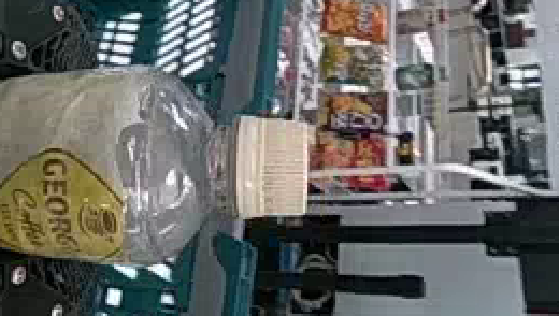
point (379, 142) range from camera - 1.44 m.
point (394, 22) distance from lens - 1.29 m.
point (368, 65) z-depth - 1.50 m.
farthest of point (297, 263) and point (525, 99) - Point (525, 99).
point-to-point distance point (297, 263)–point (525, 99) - 4.80 m.
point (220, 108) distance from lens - 0.36 m.
